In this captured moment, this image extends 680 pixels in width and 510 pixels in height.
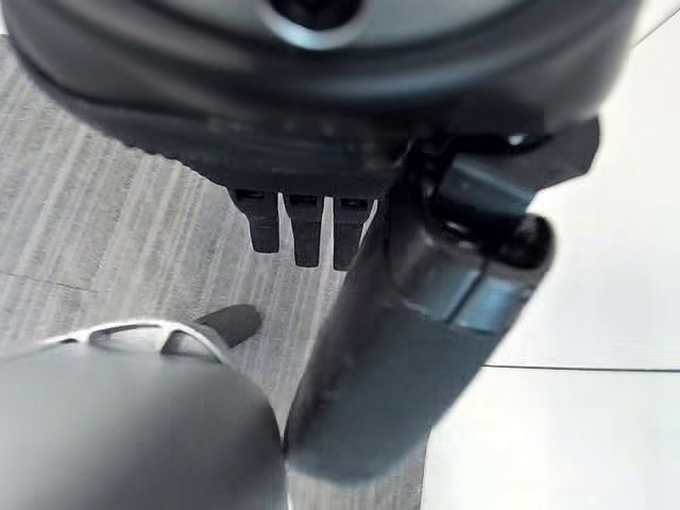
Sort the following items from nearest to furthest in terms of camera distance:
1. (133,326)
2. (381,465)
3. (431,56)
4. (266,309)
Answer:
1. (431,56)
2. (381,465)
3. (133,326)
4. (266,309)

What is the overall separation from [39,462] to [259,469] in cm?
6.0

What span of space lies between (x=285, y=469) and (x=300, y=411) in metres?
0.03

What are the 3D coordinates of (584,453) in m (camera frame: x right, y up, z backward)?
(0.266, -0.214, -0.365)

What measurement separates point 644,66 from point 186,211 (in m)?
0.72

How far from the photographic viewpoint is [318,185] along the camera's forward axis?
10.2 centimetres

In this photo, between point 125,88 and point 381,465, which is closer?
point 125,88

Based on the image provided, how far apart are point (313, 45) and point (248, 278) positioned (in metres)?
0.61

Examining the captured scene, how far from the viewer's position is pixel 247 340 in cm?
59.4

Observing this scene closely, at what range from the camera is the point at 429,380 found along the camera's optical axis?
0.06 meters

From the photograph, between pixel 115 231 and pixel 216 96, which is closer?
pixel 216 96

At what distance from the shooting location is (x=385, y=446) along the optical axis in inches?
3.20

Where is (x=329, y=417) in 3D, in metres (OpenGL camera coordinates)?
(-0.006, -0.037, -0.080)

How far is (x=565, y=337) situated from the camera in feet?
1.38

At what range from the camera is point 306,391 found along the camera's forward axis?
0.09 m

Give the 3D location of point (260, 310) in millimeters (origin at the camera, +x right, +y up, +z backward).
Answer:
(-177, -84, -611)

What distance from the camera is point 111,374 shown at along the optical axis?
10.3 cm

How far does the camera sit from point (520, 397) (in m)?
0.47

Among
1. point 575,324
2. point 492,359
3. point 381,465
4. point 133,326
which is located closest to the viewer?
point 381,465

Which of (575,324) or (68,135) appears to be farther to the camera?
(68,135)

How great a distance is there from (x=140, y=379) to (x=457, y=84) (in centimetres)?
11.9

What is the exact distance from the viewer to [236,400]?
0.11 m

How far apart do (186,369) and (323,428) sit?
0.06 m
